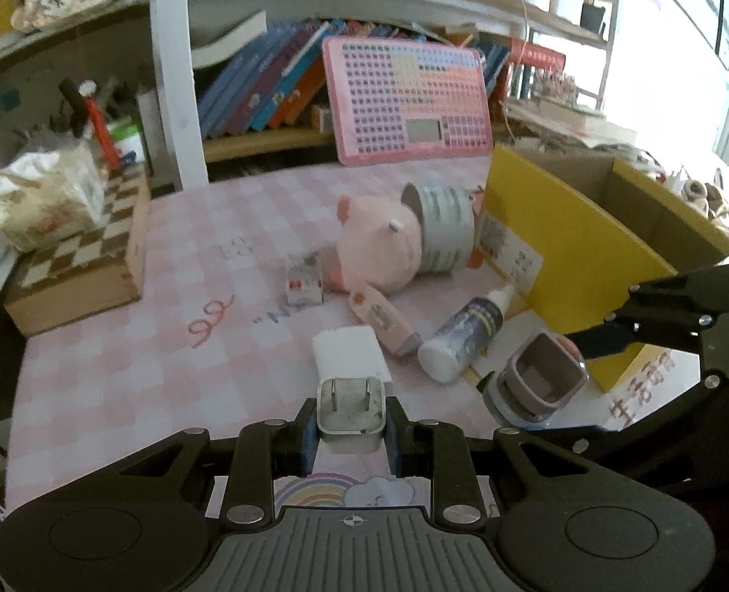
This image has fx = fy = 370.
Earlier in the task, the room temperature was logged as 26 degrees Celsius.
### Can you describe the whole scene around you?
A black gripper reaches over a table with a pale pink checked cover, and part of another black arm comes in from the right. A pig toy, a ribbed cylinder, a bottle and several small items lie near the middle, beside an open box. Behind them are a pink board with rows of small symbols and a shelf of books, and a checkered wooden board sits on the left.

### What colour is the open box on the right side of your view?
The open box is yellow.

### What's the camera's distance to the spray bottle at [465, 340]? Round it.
25 centimeters

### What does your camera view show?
It shows a table with a pink pig toy, a bottle, a ribbed cylinder and other small items, with a yellow box on the right and shelves of books behind.

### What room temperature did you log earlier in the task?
The logged room temperature was 26 degrees Celsius.

